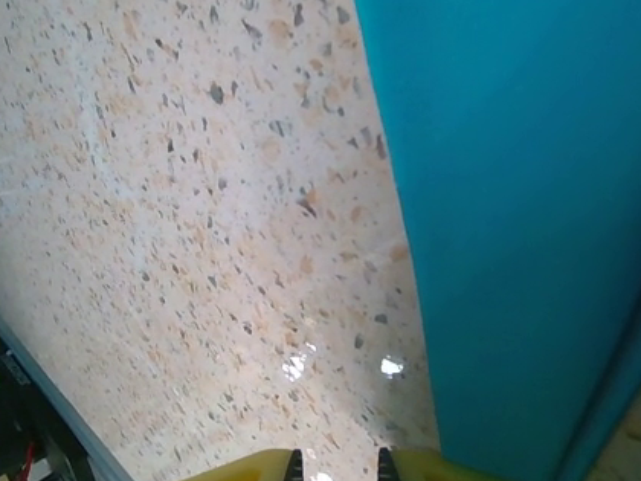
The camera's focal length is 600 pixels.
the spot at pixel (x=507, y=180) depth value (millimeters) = 62
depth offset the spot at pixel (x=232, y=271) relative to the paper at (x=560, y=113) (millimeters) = 59
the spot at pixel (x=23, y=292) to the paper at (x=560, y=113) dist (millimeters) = 295
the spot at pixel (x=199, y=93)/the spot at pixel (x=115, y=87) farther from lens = spot at pixel (x=115, y=87)
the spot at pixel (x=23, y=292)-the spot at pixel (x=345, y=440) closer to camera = spot at pixel (x=345, y=440)
